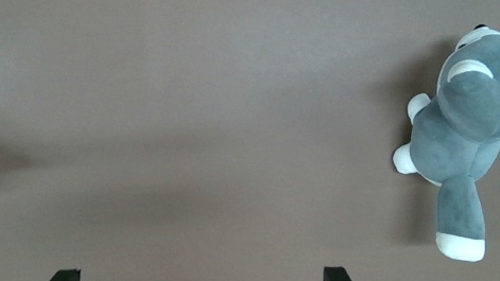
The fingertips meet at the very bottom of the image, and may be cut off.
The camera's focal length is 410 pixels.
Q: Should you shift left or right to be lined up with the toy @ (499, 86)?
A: right
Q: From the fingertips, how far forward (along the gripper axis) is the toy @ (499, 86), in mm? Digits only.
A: 259
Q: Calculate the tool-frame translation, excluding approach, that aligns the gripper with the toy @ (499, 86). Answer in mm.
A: right by 289, then up by 70
